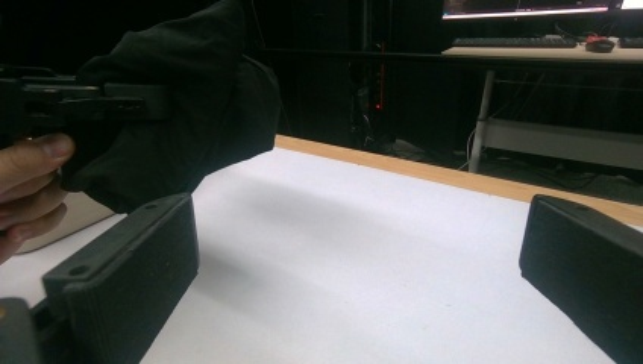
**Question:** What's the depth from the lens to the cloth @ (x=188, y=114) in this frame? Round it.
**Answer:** 24 centimetres

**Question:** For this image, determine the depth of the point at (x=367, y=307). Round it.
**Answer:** 28 centimetres

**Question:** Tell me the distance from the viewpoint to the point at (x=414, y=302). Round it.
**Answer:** 28 centimetres

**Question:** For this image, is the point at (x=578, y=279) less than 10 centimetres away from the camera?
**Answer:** yes

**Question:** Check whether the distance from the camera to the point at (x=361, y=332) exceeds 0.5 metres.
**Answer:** no

